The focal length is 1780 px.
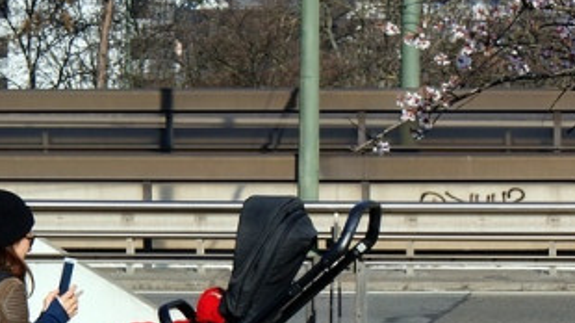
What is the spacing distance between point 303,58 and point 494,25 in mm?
5337

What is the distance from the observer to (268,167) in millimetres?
26751

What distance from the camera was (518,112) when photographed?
27.3 metres

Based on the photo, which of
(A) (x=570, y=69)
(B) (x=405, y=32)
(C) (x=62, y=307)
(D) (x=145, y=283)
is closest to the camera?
(C) (x=62, y=307)

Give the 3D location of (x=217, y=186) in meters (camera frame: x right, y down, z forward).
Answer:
(-1.05, 0.38, 26.89)

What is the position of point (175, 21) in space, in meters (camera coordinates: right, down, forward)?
(-2.78, -3.46, 44.15)

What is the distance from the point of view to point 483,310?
9152 millimetres

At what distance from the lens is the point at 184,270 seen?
9374 millimetres

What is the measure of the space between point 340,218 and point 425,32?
7344 millimetres

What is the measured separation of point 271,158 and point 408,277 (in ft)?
59.1

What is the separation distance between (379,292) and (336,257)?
1431mm

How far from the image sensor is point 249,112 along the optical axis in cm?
2778

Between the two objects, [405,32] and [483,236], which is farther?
[405,32]

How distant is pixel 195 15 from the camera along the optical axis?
45843 mm

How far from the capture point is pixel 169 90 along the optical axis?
1104 inches

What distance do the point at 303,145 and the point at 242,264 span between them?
10.3m

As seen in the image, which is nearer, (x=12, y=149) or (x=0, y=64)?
(x=12, y=149)

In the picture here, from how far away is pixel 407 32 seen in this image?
15987 mm

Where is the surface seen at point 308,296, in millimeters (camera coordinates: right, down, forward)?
(92, 577, 7635)

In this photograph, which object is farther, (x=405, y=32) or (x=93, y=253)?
(x=405, y=32)

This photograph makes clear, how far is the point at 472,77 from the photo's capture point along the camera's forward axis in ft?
47.6

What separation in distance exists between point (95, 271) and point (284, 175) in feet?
54.2

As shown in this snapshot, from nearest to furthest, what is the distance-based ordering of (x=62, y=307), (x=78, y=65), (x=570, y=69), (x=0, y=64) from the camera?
(x=62, y=307), (x=570, y=69), (x=78, y=65), (x=0, y=64)
